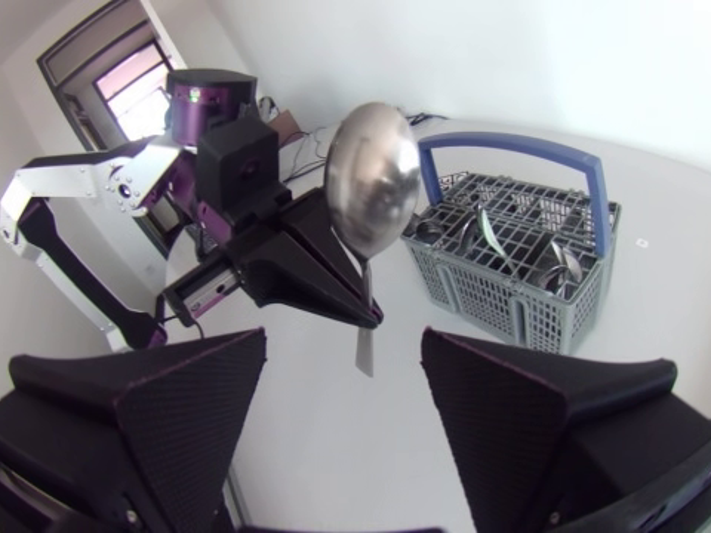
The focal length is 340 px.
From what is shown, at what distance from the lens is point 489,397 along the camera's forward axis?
0.069 metres

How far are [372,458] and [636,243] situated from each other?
439 mm

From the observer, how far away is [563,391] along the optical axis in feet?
0.149

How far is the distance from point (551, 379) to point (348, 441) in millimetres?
352

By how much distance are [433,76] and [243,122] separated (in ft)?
2.904

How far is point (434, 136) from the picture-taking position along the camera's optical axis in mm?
330

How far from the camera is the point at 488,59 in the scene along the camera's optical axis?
0.664 m

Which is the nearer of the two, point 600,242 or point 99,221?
point 600,242

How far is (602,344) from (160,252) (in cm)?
302.1

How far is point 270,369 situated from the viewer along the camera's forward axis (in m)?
0.491

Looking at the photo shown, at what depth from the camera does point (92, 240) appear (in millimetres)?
2158

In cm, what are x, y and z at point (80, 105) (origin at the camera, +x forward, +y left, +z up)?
(276.0, 339.9, 193.9)

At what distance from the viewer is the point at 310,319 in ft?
1.764

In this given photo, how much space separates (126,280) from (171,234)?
1.374 metres

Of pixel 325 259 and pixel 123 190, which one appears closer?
pixel 325 259

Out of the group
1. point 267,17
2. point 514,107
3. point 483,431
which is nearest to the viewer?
point 483,431

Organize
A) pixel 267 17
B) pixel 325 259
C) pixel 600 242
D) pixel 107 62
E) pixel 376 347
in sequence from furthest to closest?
pixel 107 62
pixel 267 17
pixel 376 347
pixel 600 242
pixel 325 259

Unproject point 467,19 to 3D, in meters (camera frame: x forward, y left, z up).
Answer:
(0.616, -0.274, 0.586)

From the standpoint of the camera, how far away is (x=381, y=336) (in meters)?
0.450

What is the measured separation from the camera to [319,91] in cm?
154.2

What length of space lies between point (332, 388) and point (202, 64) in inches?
106.53

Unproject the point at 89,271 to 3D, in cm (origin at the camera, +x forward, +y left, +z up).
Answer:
(34.1, 34.7, -1.2)
